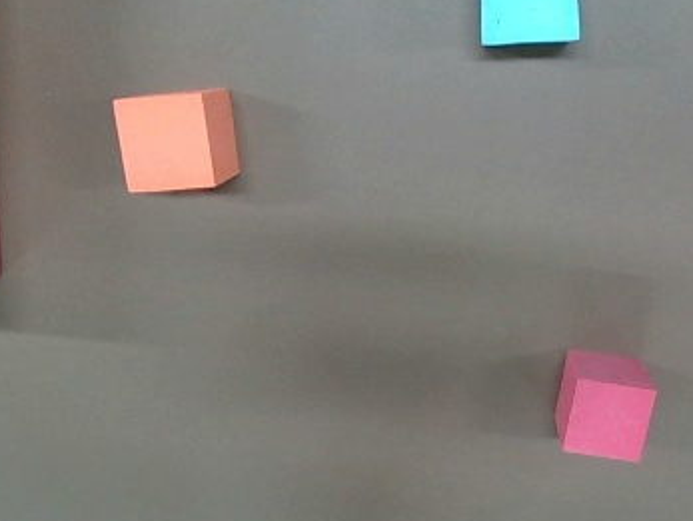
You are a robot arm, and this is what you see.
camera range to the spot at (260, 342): 62 centimeters.
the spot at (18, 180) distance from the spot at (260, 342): 22 centimeters.
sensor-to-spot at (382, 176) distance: 58 centimeters.
